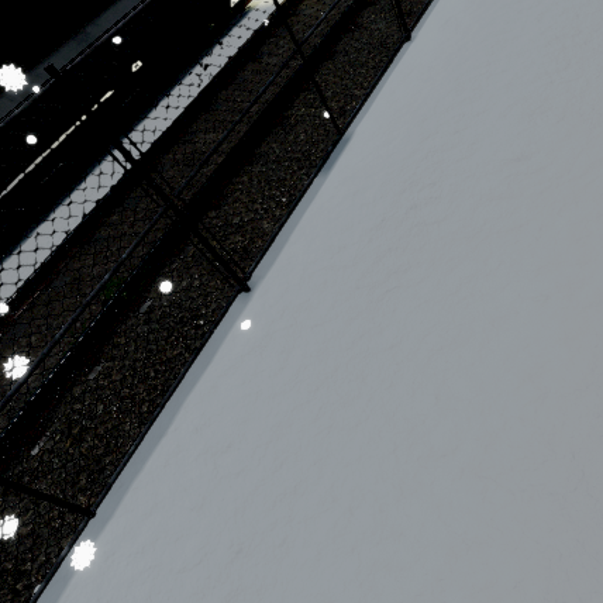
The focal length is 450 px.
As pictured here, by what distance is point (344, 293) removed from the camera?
12.7 ft

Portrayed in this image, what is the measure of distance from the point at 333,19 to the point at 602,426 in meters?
7.17

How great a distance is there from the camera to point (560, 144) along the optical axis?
3812 millimetres

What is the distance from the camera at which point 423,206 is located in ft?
13.0

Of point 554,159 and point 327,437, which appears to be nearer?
point 327,437

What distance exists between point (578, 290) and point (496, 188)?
1239 mm

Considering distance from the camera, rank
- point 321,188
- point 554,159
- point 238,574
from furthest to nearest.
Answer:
point 321,188
point 554,159
point 238,574

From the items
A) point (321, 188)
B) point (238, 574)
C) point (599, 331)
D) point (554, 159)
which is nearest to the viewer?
point (599, 331)

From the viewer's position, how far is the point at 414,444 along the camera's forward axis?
2.90 metres

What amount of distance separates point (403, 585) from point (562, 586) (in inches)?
30.5

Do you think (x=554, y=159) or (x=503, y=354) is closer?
(x=503, y=354)

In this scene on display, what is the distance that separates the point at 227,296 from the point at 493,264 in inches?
87.1

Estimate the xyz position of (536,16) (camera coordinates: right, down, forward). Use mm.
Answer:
(2663, -3238, 4880)

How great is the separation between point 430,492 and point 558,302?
1502 millimetres

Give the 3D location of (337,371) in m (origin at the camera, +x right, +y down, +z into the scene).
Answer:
(0.29, 0.53, 3.52)

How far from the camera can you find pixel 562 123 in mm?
3944

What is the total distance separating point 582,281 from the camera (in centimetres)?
299

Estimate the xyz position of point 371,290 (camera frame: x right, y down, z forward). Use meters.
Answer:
(0.60, -0.10, 3.83)

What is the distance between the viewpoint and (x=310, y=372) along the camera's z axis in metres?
3.58

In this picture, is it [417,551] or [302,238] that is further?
[302,238]

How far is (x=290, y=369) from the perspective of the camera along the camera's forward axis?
3.63 m

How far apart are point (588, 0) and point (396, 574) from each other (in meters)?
6.06

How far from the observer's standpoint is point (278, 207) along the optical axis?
4.63 meters
